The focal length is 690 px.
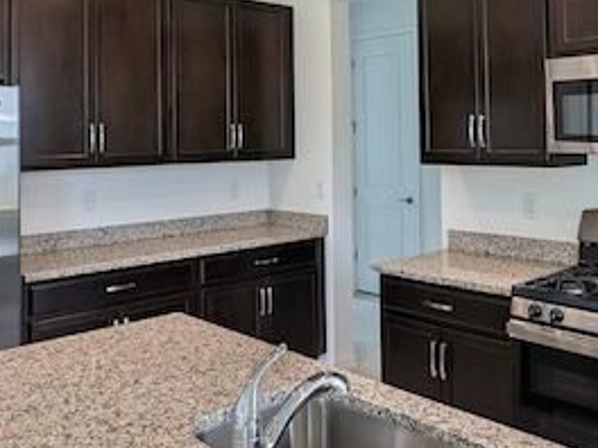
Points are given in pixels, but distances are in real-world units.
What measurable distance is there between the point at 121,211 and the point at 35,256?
0.57 metres

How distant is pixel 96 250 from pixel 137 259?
404 millimetres

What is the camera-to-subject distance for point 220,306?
12.8 ft

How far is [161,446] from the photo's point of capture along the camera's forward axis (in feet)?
4.84

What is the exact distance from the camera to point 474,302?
2901 mm

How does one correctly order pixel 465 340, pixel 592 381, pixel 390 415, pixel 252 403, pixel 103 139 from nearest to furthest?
pixel 252 403
pixel 390 415
pixel 592 381
pixel 465 340
pixel 103 139

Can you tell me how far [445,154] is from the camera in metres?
3.22

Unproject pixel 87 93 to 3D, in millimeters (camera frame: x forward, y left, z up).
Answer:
(3534, 1067, 675)

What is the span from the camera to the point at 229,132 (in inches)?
161

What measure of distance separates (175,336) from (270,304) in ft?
6.23

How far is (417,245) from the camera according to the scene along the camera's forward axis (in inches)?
229

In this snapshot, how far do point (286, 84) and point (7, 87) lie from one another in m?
1.78

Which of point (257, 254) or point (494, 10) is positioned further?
point (257, 254)

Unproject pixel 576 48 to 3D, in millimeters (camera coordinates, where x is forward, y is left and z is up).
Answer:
(2630, -1112, 702)

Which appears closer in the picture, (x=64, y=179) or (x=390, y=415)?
(x=390, y=415)

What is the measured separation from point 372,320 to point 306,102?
2157mm

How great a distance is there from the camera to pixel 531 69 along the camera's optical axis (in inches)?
110

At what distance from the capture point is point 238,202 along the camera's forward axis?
461cm

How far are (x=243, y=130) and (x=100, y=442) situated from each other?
2.84 metres

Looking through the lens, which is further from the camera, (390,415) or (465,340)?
(465,340)

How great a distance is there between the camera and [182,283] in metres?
3.75

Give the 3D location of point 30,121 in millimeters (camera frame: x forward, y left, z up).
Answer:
(3364, 1272, 509)

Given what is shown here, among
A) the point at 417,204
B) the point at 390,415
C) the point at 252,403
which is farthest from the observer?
the point at 417,204
